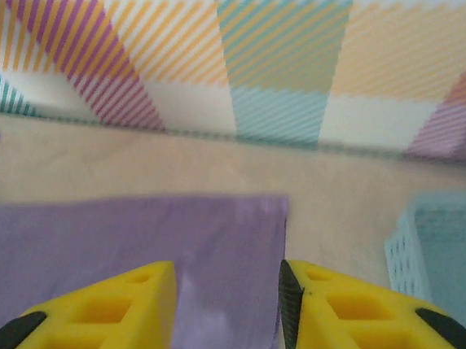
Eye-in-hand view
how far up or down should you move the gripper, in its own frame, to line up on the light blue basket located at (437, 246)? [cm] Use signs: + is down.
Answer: 11.4
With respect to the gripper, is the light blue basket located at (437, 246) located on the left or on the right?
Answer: right
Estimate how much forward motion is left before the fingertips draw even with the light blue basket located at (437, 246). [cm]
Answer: 14.1
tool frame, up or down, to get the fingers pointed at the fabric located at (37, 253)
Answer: down
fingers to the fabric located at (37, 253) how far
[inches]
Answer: 12.0
